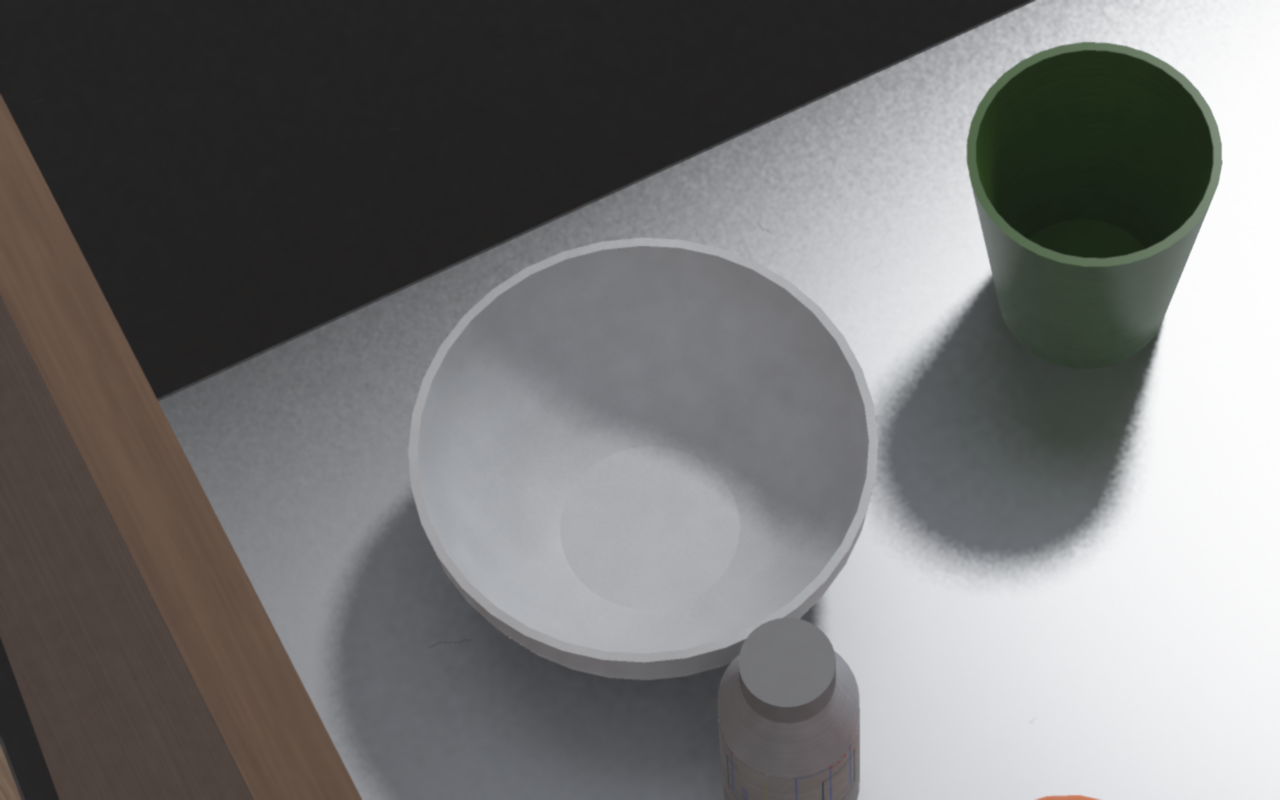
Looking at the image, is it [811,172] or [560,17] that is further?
[560,17]

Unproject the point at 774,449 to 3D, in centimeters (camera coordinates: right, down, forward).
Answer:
(4.5, 1.6, 178.3)

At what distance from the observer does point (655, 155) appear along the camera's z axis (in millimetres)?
2209

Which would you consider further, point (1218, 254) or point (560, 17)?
point (560, 17)

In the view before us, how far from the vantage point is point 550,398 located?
1789 mm

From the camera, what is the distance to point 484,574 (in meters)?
1.753

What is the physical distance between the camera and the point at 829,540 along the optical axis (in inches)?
68.84

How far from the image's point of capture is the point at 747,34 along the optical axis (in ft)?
7.081

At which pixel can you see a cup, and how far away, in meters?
[1091,192], 1.813 meters

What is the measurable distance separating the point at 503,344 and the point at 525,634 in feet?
0.386

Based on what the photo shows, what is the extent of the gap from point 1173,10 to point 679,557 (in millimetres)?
270

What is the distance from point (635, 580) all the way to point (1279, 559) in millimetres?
213

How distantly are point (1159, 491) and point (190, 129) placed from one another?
17.04 inches

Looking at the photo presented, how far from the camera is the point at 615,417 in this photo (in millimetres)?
1797

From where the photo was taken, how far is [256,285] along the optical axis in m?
2.142

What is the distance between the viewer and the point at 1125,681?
175.5cm

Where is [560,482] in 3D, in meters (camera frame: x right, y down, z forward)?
(-0.026, 0.027, 1.789)

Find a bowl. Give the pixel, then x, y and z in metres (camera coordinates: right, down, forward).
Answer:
(643, 456), at (0.001, 0.019, 1.793)

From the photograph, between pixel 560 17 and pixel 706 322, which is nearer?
pixel 706 322
